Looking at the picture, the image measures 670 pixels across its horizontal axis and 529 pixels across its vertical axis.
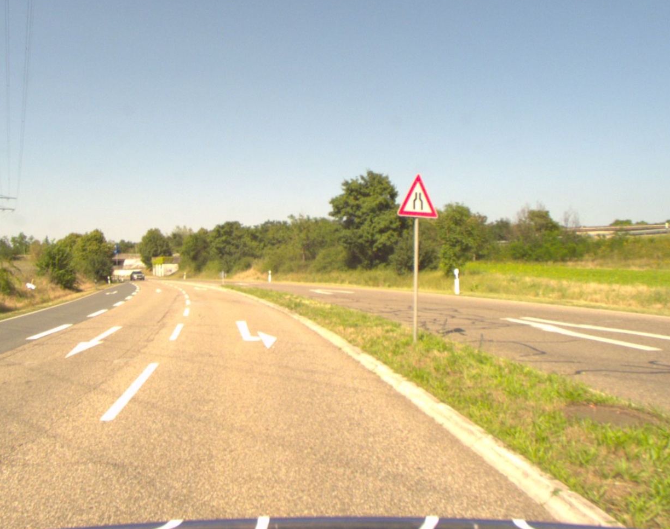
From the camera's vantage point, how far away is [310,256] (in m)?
54.4

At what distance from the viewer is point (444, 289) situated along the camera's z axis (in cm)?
2873

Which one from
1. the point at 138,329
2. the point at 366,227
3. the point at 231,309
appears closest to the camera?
the point at 138,329

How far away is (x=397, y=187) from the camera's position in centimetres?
4074

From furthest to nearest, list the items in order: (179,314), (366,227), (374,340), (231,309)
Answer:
(366,227)
(231,309)
(179,314)
(374,340)

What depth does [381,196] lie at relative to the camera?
40.3m

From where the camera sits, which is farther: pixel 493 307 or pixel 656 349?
pixel 493 307

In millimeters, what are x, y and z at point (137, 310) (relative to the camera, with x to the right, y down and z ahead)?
(-8393, 1936, 19792)

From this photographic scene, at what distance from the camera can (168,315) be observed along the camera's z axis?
57.1ft

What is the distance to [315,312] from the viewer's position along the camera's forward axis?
15318 mm

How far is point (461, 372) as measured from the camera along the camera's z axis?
694 centimetres

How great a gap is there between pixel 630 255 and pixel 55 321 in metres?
51.4

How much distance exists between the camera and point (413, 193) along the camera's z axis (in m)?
8.69

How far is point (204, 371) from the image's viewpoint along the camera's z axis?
25.8 feet

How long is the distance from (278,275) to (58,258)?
77.7 feet

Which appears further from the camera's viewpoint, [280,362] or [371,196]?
[371,196]

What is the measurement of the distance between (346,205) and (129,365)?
109 ft

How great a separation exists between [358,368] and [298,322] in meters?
6.42

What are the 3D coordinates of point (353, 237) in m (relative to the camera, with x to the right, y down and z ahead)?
(1.10, -2.21, 41.29)

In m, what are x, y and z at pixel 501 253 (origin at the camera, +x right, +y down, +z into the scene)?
(20.72, -1.40, 68.53)

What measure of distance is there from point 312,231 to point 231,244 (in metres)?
24.7

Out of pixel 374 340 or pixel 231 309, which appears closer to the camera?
pixel 374 340

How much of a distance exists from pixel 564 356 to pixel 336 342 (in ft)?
12.8
